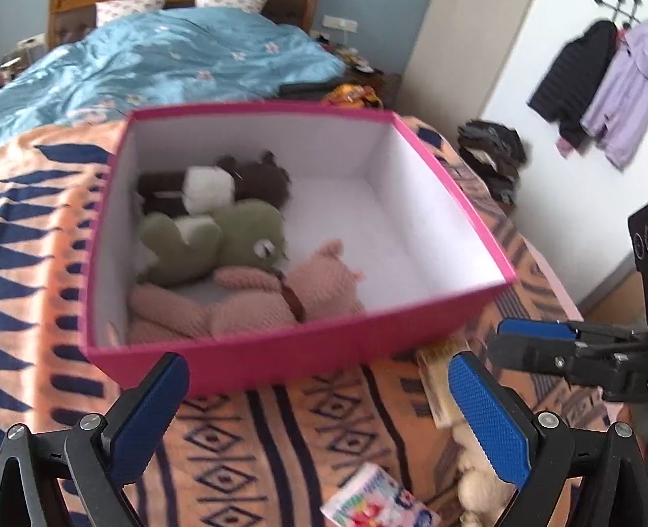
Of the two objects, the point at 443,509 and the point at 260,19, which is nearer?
the point at 443,509

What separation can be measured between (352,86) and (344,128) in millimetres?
499

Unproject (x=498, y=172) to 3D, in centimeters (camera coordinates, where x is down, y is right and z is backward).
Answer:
(-44.5, 85.7, -132.9)

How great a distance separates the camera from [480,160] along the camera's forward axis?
4.455ft

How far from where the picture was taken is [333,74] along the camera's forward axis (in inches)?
38.47

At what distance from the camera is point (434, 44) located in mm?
1672

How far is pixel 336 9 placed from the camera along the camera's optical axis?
1553 mm

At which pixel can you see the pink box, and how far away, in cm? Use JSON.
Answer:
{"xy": [298, 354], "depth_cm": 17.3}

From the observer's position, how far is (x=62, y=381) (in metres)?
0.167

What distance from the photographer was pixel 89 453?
0.048m

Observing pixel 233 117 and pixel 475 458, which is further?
pixel 233 117

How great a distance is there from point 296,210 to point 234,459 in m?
0.251

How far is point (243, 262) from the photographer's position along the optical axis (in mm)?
234

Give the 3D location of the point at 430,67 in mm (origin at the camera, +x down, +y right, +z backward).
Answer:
(-1349, 736, -1776)

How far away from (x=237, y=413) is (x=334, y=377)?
82 mm

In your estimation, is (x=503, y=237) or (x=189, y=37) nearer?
(x=503, y=237)

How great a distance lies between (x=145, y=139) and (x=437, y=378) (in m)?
0.344

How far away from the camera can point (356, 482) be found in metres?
0.173
